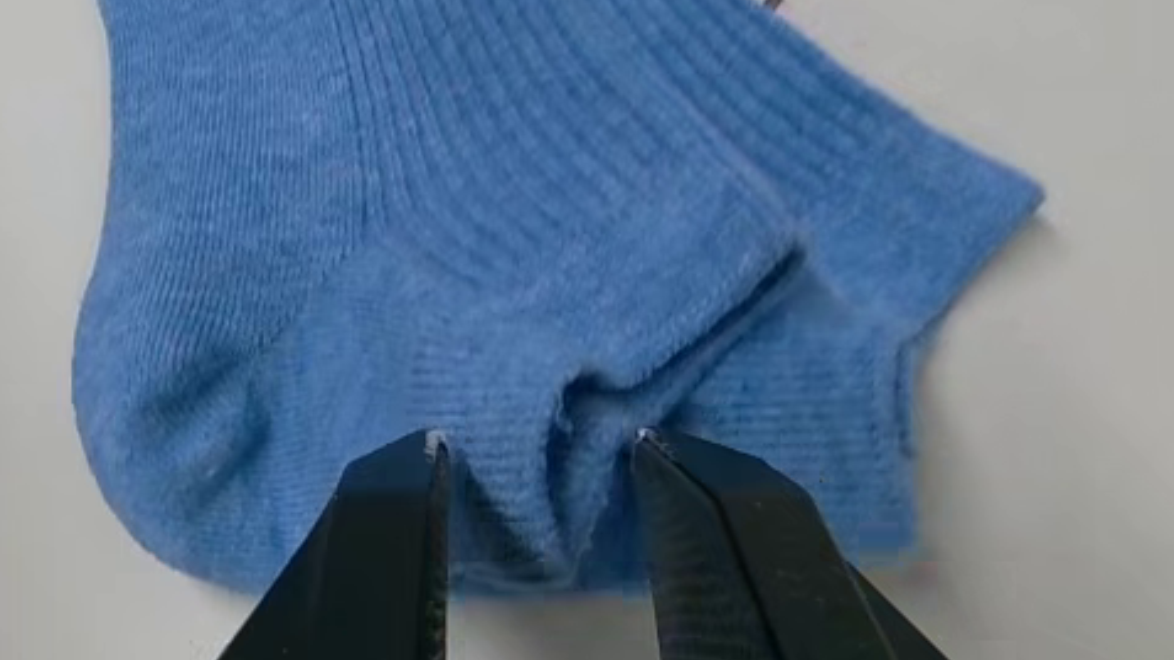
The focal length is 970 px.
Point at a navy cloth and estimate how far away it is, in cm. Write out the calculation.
Position in the image: (473, 168)
Endpoints: (109, 182), (1030, 182)
Size in the image = 1030 − 109 = 921 px
True size ≈ 12.8 cm
Depth = focal length × true size / size in the image = 970 × 12.8 / 921 = 13.5 cm
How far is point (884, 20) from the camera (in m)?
0.132
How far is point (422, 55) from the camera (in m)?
0.140
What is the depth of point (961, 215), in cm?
11.5
